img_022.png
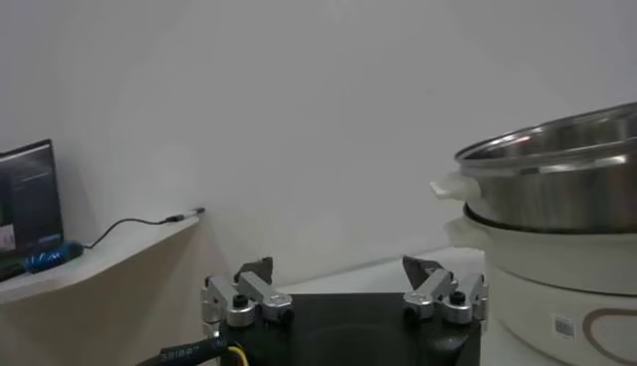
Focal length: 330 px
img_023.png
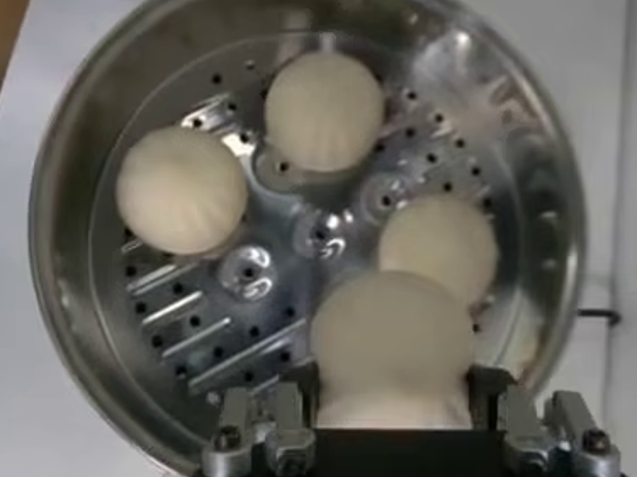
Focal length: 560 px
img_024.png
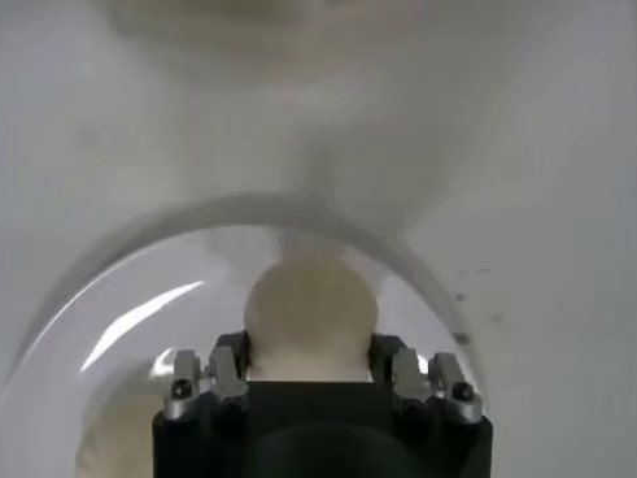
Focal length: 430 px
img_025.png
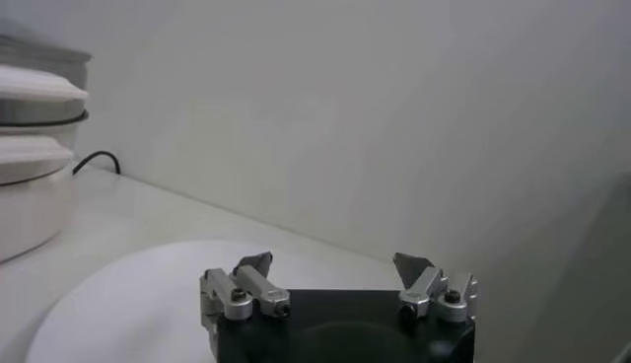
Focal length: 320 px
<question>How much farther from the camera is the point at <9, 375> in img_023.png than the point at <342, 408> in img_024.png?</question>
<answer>32.4 cm</answer>
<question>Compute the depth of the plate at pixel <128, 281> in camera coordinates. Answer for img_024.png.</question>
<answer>27.3 cm</answer>
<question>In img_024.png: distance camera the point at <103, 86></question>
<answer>29.3 cm</answer>
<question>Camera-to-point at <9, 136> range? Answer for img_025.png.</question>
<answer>27.5 cm</answer>
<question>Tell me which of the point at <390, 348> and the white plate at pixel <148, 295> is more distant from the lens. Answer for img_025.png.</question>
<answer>the white plate at pixel <148, 295></answer>
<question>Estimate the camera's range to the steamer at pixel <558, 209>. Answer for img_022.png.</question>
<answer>28.0 cm</answer>
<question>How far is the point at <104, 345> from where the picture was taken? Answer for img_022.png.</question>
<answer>84.9 cm</answer>
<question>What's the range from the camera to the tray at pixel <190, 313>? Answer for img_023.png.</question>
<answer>35.1 cm</answer>
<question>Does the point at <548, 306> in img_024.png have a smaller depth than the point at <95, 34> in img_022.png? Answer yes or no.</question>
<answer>yes</answer>
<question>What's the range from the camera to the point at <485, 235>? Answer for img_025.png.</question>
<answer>51.8 cm</answer>
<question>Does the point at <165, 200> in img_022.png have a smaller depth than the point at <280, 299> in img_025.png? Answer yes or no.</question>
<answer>no</answer>
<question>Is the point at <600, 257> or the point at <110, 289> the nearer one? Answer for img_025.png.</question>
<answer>the point at <110, 289></answer>
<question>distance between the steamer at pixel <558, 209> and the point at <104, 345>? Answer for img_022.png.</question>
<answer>103.9 cm</answer>
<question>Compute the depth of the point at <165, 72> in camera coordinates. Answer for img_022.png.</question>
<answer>72.7 cm</answer>
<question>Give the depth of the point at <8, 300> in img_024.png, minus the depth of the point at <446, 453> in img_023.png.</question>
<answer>12.5 cm</answer>
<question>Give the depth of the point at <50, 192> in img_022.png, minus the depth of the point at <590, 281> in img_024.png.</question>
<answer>42.3 cm</answer>
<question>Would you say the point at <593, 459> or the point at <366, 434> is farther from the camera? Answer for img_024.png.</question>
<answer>the point at <593, 459></answer>
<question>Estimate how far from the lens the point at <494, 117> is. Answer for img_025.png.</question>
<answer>48.0 cm</answer>
